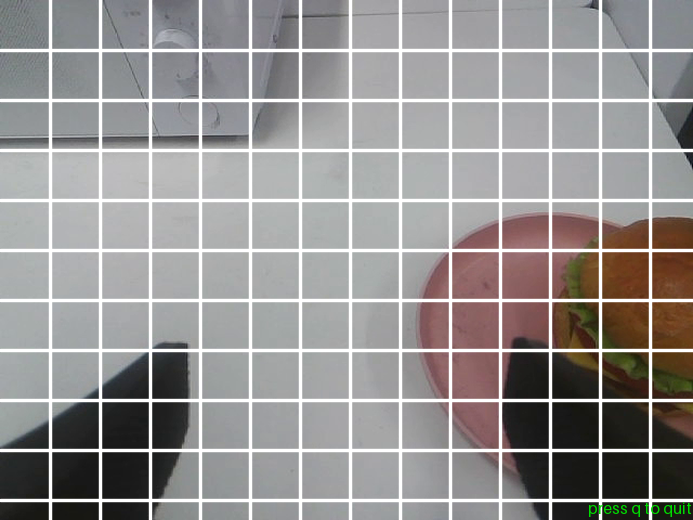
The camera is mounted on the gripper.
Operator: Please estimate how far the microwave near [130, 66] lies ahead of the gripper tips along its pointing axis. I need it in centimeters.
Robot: Approx. 39.4 cm.
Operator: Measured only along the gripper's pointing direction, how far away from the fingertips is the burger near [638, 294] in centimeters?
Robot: That'd be 13.6 cm.
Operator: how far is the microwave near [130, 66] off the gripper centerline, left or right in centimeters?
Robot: Estimate: 17.8 cm to the left.
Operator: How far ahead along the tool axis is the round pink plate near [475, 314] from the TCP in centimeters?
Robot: 23.8 cm forward.
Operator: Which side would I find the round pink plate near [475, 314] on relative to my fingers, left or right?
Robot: Right, no doubt.
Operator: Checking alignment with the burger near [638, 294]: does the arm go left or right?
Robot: The burger near [638, 294]? right.
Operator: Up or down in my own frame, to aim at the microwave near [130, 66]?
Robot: In the picture, up.
